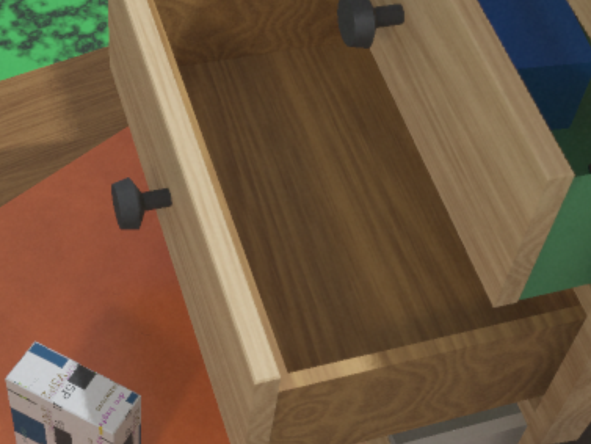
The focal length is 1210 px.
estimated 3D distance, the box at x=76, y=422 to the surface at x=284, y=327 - 4.8 in
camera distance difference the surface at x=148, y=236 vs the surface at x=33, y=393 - 7.3 in
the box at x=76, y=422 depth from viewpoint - 25.8 in
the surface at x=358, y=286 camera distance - 26.6 in
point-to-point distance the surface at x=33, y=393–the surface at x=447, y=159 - 10.2 in
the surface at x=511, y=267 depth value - 20.3 in
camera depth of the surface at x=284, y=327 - 25.7 in
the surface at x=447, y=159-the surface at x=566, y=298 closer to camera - the surface at x=447, y=159
